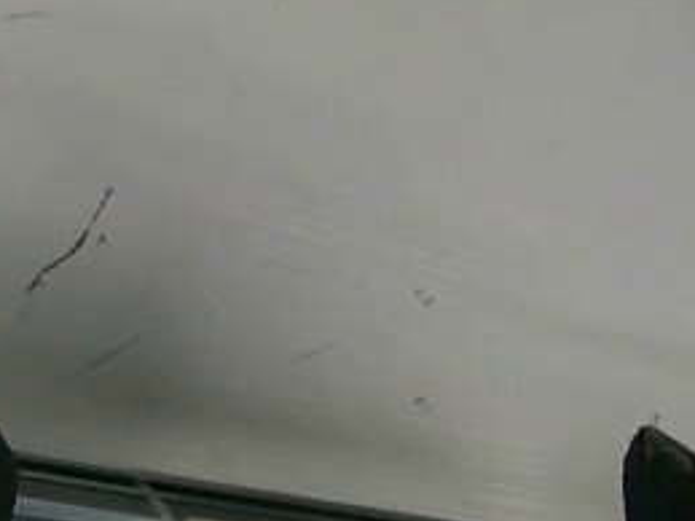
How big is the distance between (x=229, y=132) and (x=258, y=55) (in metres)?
0.03

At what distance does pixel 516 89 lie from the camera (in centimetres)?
36.3

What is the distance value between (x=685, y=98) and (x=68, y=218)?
22.6cm

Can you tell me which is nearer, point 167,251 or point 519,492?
point 167,251

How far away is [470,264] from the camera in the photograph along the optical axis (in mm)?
376

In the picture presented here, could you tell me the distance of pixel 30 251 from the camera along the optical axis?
0.32 metres

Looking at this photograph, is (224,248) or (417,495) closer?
(224,248)

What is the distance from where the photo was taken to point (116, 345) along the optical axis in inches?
13.17

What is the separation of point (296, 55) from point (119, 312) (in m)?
0.10

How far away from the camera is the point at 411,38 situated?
0.34m

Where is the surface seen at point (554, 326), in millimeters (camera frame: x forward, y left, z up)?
(399, -78, -25)

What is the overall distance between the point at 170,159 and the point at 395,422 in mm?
130

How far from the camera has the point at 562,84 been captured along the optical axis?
36.9 cm

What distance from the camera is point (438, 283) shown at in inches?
14.71

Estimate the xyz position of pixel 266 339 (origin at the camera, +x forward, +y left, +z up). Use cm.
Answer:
(35.4, 2.7, -2.7)

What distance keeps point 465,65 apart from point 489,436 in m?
0.14

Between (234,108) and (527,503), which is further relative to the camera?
(527,503)

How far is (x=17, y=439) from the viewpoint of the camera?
33.1 cm

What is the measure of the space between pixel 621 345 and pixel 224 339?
0.534ft

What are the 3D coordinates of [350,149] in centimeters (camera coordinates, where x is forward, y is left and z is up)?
(34.6, -0.1, 3.6)

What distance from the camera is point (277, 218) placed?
343mm
